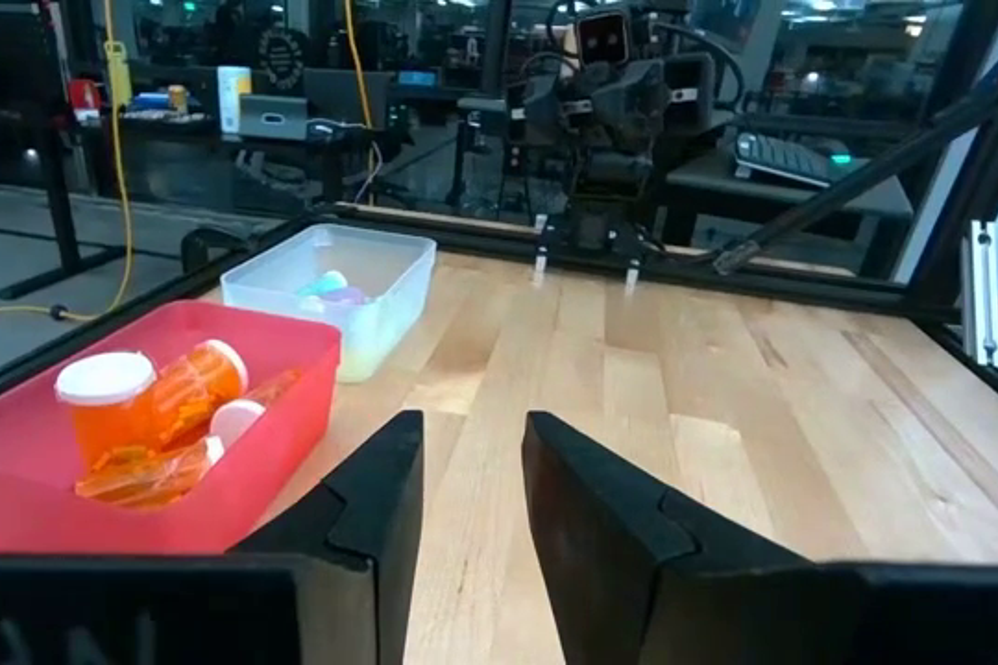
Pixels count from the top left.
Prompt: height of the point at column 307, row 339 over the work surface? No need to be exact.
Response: 2 inches

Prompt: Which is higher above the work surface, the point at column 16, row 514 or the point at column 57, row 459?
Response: the point at column 16, row 514

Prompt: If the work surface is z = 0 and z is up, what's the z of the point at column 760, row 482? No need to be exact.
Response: 0 inches

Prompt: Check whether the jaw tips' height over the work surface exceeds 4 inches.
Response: yes

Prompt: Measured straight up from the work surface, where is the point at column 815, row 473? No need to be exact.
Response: 0 inches

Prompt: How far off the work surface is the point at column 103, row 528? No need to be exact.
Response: 2 inches

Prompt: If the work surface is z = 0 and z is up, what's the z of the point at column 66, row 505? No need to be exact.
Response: 2 inches

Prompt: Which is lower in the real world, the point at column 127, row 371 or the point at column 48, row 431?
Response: the point at column 48, row 431

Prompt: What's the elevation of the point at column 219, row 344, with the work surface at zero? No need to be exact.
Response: 2 inches

